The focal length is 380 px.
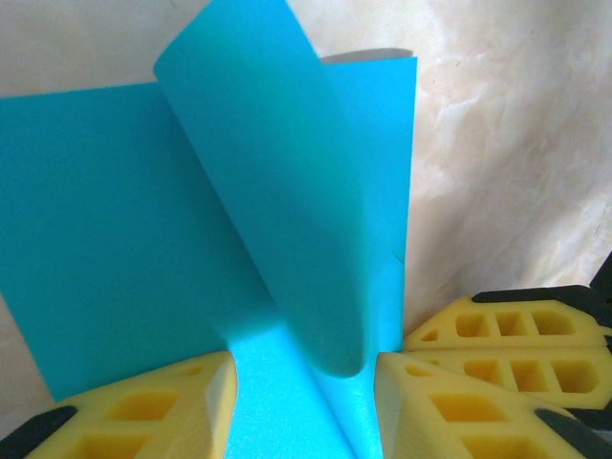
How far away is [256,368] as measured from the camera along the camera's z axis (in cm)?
9.8

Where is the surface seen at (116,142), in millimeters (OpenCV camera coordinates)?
(-31, -15, 63)

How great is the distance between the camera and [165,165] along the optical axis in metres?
0.069

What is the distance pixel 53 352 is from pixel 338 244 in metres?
0.058

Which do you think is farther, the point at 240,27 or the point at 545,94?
the point at 545,94

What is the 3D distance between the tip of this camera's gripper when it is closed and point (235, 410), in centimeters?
2.2

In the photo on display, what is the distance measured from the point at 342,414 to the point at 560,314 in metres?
0.079

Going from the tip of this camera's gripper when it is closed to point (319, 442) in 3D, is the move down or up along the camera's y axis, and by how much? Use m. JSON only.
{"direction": "down", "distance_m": 0.035}

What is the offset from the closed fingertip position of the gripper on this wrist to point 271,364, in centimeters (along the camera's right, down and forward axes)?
(-0.8, 0.1, 0.6)

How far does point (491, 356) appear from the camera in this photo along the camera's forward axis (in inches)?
4.59

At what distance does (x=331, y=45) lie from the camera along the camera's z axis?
8.2cm

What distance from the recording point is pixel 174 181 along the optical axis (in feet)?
0.232

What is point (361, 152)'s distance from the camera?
0.095 m

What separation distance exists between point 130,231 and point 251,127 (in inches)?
1.15

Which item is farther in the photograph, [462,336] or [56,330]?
[462,336]

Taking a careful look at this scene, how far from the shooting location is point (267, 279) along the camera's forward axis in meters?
0.084

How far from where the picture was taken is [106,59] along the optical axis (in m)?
0.059

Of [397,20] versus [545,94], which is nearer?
[397,20]

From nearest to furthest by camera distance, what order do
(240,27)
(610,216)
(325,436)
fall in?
(240,27) < (325,436) < (610,216)

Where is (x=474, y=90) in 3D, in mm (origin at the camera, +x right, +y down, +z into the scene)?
(55, -44, 116)

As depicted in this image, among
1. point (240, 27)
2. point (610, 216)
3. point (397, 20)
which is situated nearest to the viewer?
point (240, 27)

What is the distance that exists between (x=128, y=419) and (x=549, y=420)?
0.074m

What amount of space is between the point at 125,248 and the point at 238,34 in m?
0.042

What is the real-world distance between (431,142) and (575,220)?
0.492ft

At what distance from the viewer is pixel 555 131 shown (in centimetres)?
15.8

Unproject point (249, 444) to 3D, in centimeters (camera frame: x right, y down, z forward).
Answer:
(-1.4, 6.0, 10.6)

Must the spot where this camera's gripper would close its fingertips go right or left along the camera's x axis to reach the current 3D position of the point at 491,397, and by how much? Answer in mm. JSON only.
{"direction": "right", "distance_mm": 34}
